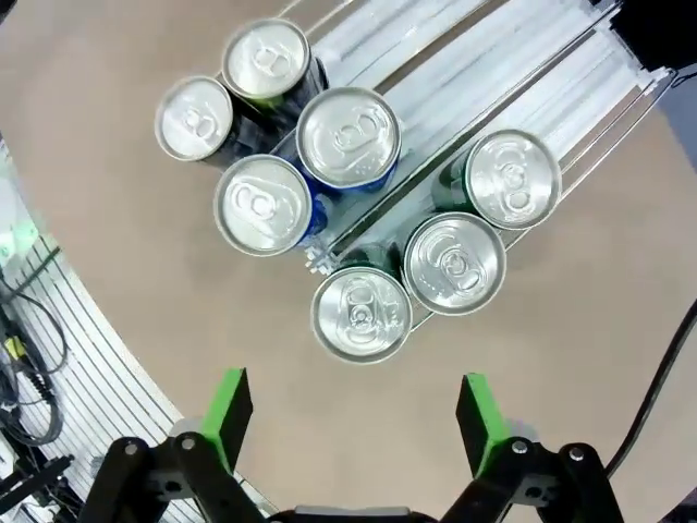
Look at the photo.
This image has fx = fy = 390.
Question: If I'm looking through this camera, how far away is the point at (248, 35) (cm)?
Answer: Somewhere near 19.5 cm.

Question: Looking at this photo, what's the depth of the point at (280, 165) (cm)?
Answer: Roughly 18.7 cm.

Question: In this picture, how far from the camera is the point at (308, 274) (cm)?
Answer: The point at (308, 274) sits about 34.2 cm away.

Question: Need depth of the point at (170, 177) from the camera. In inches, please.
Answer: 13.4 in.

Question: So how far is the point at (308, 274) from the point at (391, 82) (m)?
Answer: About 0.181 m, straight-line.

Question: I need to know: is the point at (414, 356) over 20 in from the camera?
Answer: No

